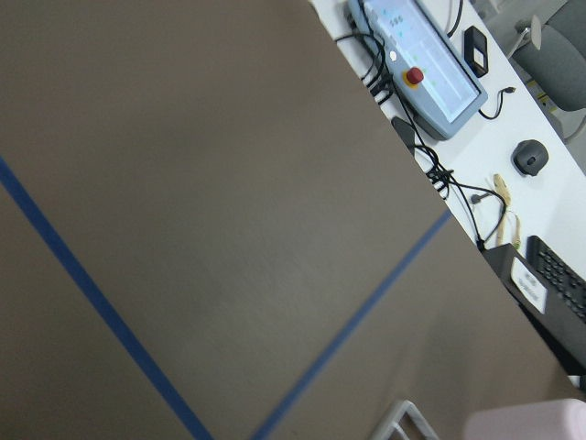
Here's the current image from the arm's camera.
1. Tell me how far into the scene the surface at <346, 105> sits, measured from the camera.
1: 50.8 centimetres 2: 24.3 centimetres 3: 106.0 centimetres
1: 50.8 centimetres
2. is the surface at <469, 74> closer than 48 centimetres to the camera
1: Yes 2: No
2: No
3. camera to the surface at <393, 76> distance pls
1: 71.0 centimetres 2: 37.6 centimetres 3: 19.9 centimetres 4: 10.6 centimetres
1: 71.0 centimetres
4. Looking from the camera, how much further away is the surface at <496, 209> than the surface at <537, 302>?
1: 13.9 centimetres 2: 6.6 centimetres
1: 13.9 centimetres
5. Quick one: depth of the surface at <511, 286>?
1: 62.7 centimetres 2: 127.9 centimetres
1: 62.7 centimetres
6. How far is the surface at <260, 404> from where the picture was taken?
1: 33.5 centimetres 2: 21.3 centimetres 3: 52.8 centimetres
1: 33.5 centimetres
